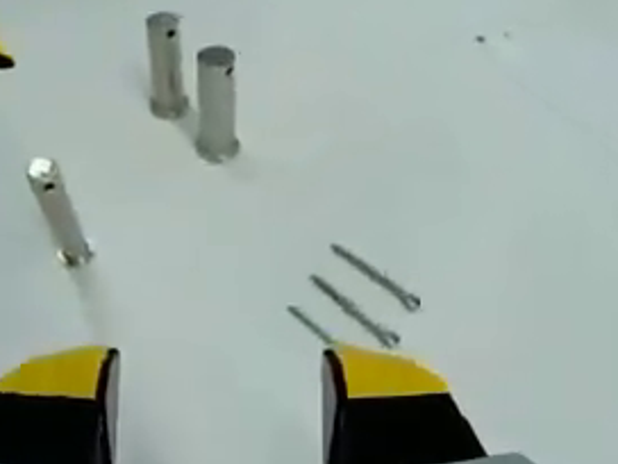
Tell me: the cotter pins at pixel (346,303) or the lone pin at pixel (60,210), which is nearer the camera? lone pin
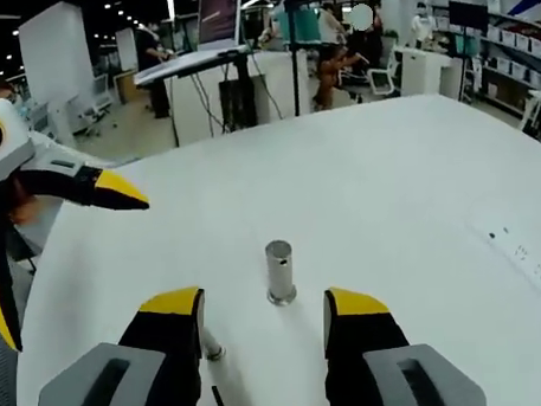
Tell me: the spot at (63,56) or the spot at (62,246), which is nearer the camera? spot at (62,246)
